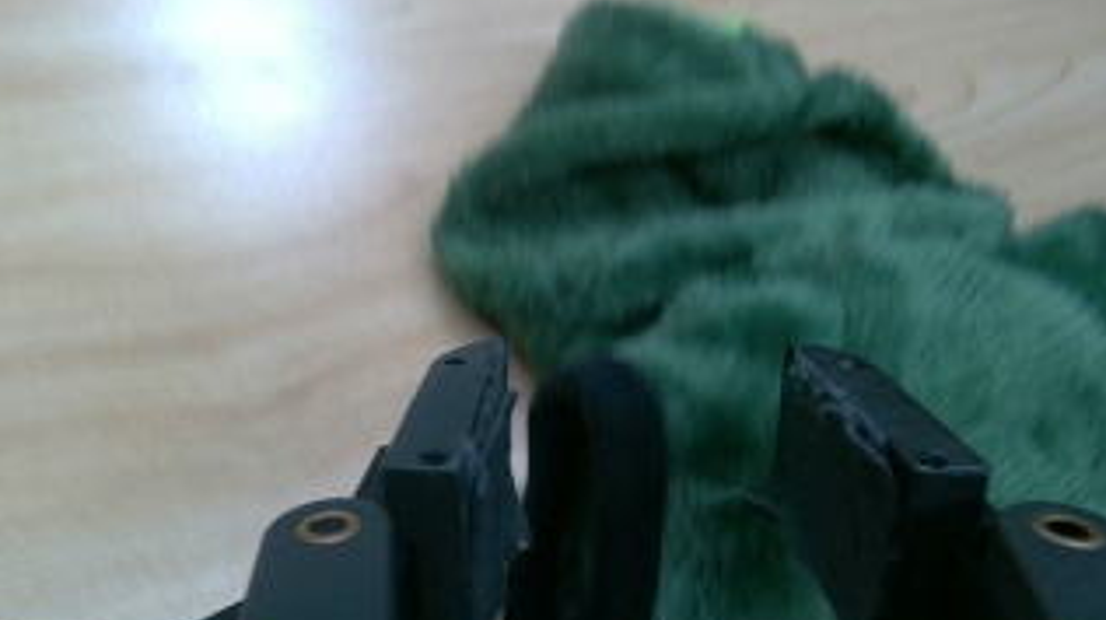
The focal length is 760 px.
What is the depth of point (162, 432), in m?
0.125
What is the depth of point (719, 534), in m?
0.113
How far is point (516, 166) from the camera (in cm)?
15.6
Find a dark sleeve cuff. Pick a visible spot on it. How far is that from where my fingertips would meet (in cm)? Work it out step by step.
Where the fingertips would meet: at (635, 443), depth ≈ 11.4 cm
Dark sleeve cuff: at (586, 534), depth ≈ 10.3 cm
Ahead = object depth − fingertip depth = 10.3 − 11.4 = -1.1 cm
Right of the fingertips ≈ -0.8 cm
Down from the fingertips ≈ 1.2 cm
Total distance = √(ahead² + right² + down²) = √((-1.1)² + (-0.8)² + 1.2²) = 1.8 cm
